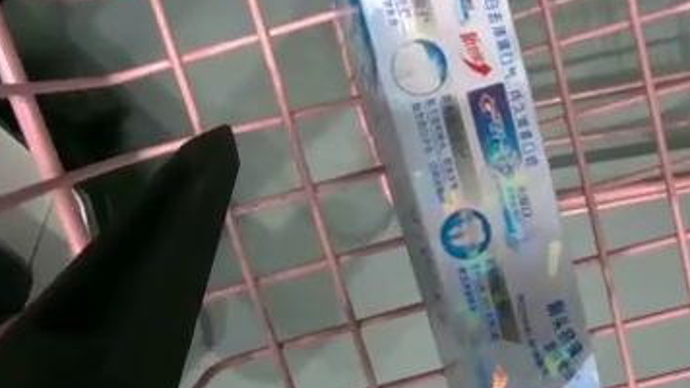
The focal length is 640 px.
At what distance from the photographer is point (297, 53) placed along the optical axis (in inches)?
31.34

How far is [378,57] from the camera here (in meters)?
0.14

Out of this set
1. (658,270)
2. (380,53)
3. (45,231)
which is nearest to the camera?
(380,53)

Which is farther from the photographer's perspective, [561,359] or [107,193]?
[107,193]

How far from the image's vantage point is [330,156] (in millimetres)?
829

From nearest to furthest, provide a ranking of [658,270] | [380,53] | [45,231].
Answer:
[380,53] → [45,231] → [658,270]

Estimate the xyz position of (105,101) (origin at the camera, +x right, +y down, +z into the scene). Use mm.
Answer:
(-309, -120, 857)

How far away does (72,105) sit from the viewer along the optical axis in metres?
0.82

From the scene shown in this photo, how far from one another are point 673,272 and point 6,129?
2.534ft

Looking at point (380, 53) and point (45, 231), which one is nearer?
point (380, 53)

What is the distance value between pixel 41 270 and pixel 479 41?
1.979 feet

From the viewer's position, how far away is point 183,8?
2.651ft

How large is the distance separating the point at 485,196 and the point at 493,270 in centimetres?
1.8

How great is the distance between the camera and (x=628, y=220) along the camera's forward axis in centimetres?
77.7

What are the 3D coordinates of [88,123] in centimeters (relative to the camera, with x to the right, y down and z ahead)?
(-31.1, -8.7, 80.9)

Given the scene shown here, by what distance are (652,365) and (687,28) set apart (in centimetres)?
44.4

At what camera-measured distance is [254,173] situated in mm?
859

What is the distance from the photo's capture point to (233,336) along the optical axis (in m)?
0.88

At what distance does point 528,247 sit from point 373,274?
2.327 ft

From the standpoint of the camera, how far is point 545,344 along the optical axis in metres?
0.15

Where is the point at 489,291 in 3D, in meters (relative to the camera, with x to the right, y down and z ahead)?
(0.034, 0.023, 0.148)

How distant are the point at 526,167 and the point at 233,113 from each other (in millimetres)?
727

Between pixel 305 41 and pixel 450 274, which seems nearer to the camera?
pixel 450 274
